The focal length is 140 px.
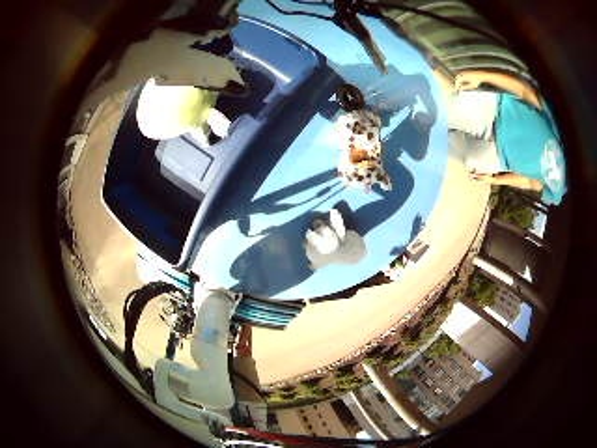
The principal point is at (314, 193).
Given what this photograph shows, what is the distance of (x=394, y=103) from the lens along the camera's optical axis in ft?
0.973

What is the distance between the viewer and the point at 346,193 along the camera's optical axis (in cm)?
32.3

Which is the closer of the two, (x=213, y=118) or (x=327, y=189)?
(x=213, y=118)

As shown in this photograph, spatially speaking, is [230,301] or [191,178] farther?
[230,301]

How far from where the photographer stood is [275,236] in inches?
11.64

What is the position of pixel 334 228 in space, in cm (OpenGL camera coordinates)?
(4.6, -4.7, -29.2)

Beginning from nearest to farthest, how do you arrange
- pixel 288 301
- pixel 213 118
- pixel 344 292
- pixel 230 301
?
pixel 213 118 → pixel 230 301 → pixel 288 301 → pixel 344 292

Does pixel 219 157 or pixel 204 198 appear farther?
pixel 219 157

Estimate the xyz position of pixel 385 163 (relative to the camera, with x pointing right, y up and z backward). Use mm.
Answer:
(191, 113, -338)

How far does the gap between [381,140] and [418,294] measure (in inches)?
177.61

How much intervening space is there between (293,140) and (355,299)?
7.235 feet

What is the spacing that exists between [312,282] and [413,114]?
1.936ft

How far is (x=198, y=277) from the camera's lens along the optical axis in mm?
294

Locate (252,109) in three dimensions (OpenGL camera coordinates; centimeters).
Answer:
(-10.8, 17.4, -20.8)

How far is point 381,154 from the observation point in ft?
1.072

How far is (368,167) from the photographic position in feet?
0.762

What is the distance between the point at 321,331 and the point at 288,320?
206.3 centimetres

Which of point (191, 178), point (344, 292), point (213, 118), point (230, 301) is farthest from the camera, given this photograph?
point (344, 292)

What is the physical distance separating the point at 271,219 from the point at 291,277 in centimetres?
16.9

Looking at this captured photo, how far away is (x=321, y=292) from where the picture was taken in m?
0.393

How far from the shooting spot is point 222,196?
0.787 feet

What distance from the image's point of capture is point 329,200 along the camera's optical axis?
0.314m

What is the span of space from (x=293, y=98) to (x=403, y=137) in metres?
0.319
